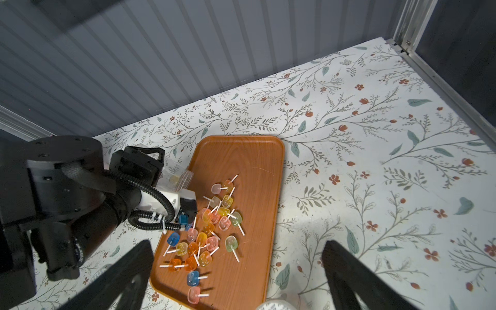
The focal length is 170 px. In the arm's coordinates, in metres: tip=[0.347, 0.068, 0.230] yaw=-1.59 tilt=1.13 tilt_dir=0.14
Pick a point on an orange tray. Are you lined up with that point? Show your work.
Orange tray: at (248, 156)
Where the gripper would land if lowered straight down: (287, 275)
Error right in the picture ≈ -0.052 m
Error up in the picture ≈ 0.206 m
Picture right, in the arm's axes = (cos(yaw), sin(yaw)) = (cos(-1.59), sin(-1.59)) = (-0.019, -1.000)
Picture up, in the arm's axes = (-sin(yaw), cos(yaw)) = (1.000, -0.019)
Move = error right × picture right + error up × picture up = -0.052 × (-0.019, -1.000) + 0.206 × (1.000, -0.019) = (0.207, 0.048) m
Goal = tip + move = (0.347, 0.068) + (0.207, 0.048) = (0.554, 0.116) m
Length of the move = √(0.207² + 0.048²) = 0.212 m
Lined up (within 0.02 m)? 0.212 ≥ 0.02, so no
